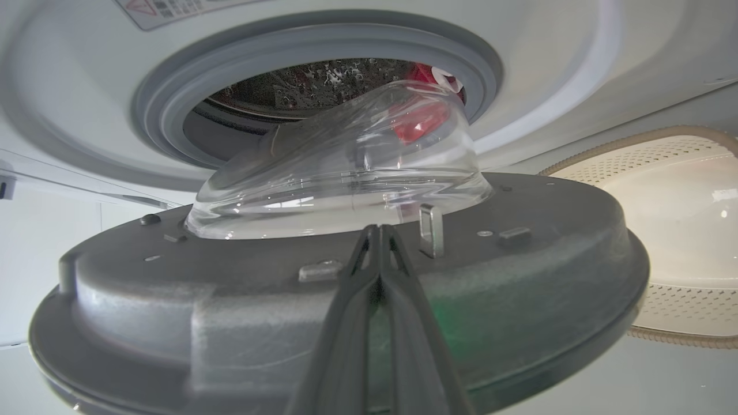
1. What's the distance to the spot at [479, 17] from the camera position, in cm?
14.7
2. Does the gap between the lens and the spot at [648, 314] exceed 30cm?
yes
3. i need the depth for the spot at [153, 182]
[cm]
37.9
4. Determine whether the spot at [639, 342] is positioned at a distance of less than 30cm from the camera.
no
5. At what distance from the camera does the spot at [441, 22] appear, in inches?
5.9
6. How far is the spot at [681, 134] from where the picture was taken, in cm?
26.8
